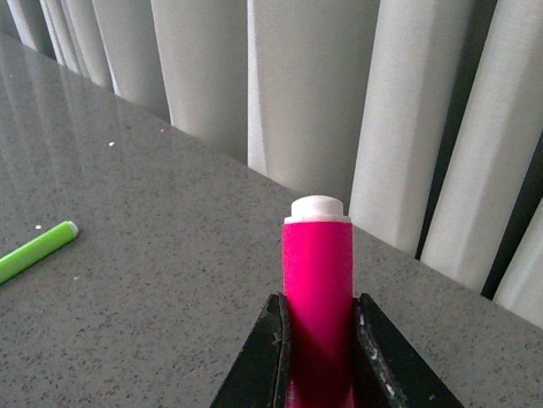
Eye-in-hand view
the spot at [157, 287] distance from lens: 0.34 metres.
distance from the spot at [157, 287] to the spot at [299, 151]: 0.18 metres.
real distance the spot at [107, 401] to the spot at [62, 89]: 0.52 metres.
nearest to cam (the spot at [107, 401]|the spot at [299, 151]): The spot at [107, 401].
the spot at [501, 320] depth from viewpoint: 0.32 metres.
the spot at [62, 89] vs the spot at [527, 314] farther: The spot at [62, 89].
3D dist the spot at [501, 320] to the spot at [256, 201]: 0.22 metres.
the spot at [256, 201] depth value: 0.42 metres.
